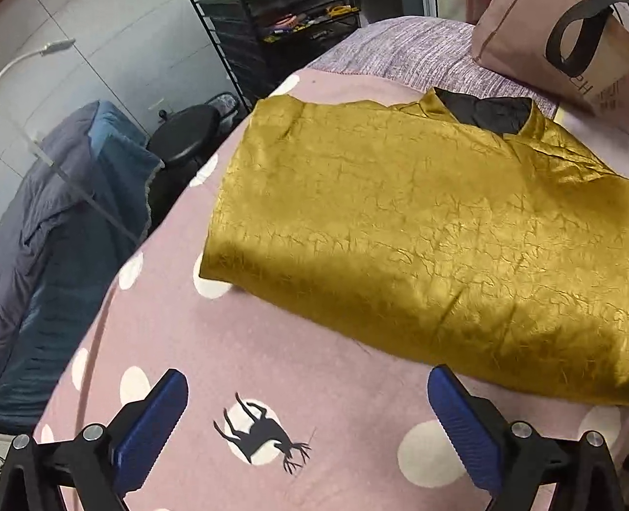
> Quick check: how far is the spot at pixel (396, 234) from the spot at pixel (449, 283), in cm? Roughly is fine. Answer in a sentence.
The spot at pixel (396, 234) and the spot at pixel (449, 283) are 6 centimetres apart.
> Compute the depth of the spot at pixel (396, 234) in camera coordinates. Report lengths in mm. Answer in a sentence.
Looking through the camera, the spot at pixel (396, 234) is about 240 millimetres away.
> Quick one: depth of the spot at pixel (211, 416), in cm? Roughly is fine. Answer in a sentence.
The spot at pixel (211, 416) appears at a camera distance of 30 centimetres.
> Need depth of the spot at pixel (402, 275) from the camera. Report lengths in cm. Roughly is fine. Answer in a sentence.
The spot at pixel (402, 275) sits 23 centimetres from the camera.
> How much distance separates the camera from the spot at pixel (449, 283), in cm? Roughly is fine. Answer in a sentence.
The camera is separated from the spot at pixel (449, 283) by 22 centimetres.
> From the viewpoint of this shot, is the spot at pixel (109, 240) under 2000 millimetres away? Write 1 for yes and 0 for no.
1
